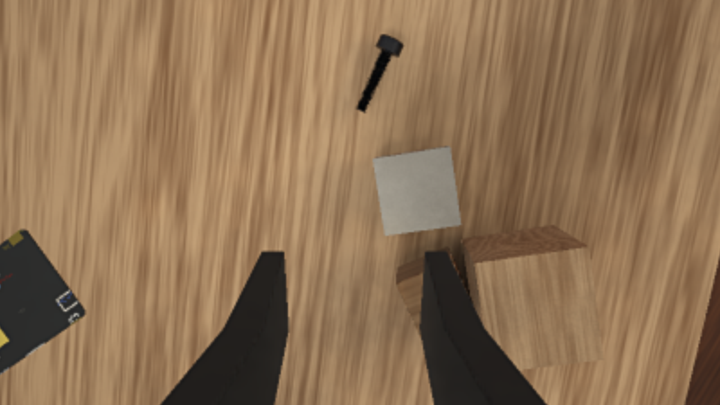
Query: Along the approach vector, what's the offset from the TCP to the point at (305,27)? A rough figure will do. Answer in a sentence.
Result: For the fingertips to be even with the point at (305,27), the arm must advance 14 centimetres.
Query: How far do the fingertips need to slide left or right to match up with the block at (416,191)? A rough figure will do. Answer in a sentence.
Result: The off-center distance of the block at (416,191) from the gripper centerline is 3 centimetres to the right.
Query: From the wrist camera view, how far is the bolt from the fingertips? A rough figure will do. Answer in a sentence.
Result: The straight-line distance between the gripper tips and the bolt is 13 centimetres.
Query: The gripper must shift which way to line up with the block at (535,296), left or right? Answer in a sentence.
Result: With respect to the fingers, the block at (535,296) is located on the right.
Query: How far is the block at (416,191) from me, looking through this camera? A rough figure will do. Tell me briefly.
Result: The depth of the block at (416,191) is 21 centimetres.
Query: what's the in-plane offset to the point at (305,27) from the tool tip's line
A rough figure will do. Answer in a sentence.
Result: To face the point at (305,27) head-on, the hand should translate 2 centimetres to the left and 5 centimetres up.
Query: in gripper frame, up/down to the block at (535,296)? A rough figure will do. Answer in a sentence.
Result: The TCP, moving up or down in the tool frame to center on the block at (535,296), needs to go 4 centimetres down.
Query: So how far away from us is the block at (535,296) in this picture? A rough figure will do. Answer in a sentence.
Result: Seen from the camera, the block at (535,296) lies at a depth of 18 centimetres.
